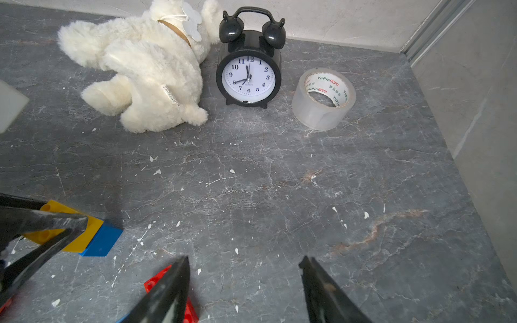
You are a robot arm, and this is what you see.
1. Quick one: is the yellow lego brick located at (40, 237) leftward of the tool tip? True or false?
true
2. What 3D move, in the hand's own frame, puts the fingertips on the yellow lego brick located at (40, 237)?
left 0.166 m, down 0.026 m, forward 0.039 m
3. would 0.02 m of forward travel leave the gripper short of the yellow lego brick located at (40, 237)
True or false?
true
